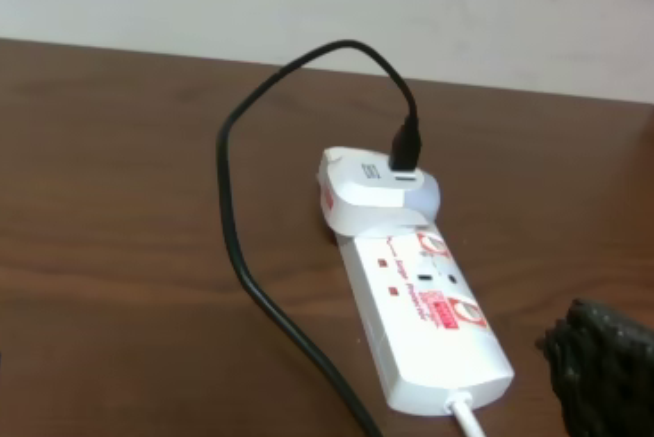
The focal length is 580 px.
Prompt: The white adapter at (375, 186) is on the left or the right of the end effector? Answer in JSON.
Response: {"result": "right"}

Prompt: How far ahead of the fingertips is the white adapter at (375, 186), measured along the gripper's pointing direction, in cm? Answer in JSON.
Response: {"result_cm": 22.7}

